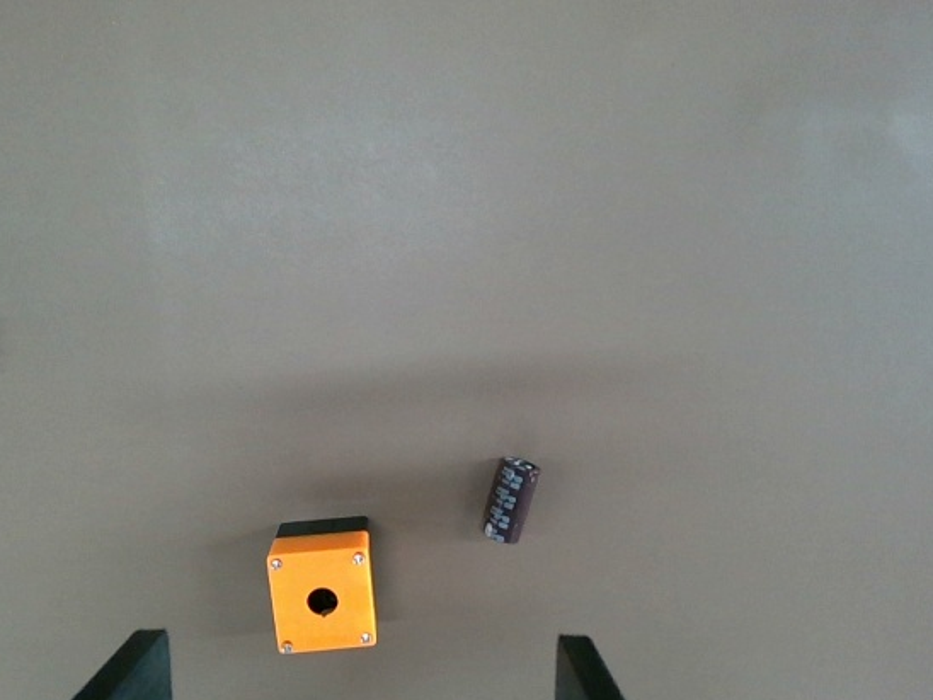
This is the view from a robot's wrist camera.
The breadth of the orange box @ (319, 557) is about 0.072 meters.
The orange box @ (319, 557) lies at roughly 0.467 meters from the camera.
